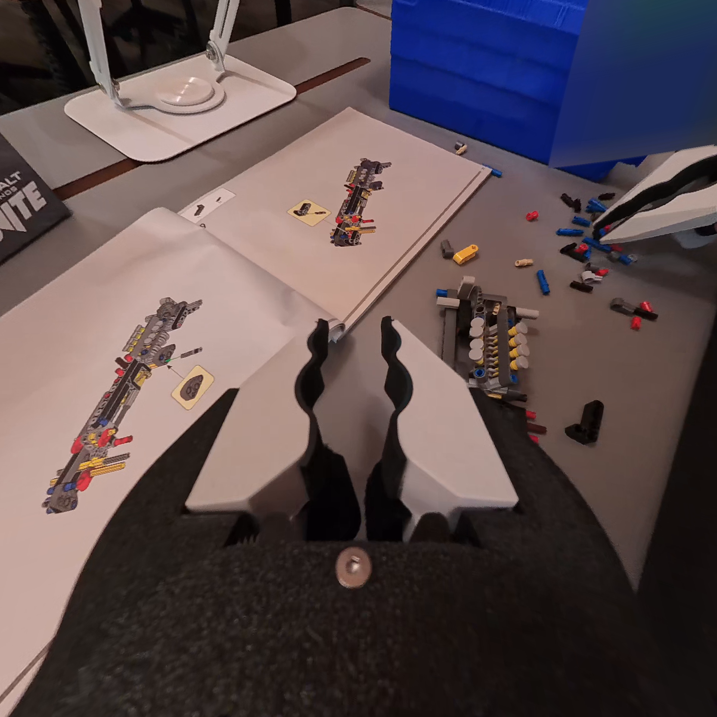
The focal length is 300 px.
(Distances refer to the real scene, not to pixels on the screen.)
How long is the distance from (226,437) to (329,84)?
507 mm

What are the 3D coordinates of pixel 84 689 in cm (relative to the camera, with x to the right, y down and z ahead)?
(-3.5, 4.2, 3.8)

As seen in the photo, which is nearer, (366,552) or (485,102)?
(366,552)

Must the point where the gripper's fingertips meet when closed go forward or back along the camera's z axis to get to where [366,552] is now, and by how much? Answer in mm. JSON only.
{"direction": "back", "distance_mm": 101}

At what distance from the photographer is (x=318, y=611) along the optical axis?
45mm

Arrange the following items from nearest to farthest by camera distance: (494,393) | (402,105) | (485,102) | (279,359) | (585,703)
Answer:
(585,703), (279,359), (494,393), (485,102), (402,105)

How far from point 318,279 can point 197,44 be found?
4.702ft

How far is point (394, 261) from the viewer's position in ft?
0.836

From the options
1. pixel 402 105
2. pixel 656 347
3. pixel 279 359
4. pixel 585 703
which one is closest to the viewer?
pixel 585 703

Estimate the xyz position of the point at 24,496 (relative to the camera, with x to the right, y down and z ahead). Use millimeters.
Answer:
(-178, 74, 160)

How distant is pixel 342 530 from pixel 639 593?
0.154 m

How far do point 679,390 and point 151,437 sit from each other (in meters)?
0.353

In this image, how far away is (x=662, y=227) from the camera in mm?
226

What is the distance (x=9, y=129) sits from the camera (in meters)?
0.314

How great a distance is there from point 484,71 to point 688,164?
205 mm

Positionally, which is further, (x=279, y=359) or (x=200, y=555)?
(x=279, y=359)

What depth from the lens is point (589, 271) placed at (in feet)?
0.861

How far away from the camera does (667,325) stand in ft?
0.800

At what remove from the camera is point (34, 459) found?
0.169m

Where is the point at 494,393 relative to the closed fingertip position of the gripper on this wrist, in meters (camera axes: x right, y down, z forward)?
(0.088, 0.037, 0.041)

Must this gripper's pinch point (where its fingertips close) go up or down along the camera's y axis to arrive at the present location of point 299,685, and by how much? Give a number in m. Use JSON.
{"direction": "down", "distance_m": 0.056}

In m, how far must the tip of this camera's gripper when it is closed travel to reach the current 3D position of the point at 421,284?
0.120

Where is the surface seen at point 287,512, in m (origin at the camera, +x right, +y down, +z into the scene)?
(-0.016, 0.036, 0.070)

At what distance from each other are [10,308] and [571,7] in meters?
0.660

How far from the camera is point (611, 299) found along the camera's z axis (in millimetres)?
253

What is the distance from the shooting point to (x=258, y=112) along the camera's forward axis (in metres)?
0.352

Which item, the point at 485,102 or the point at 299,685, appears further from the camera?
the point at 485,102
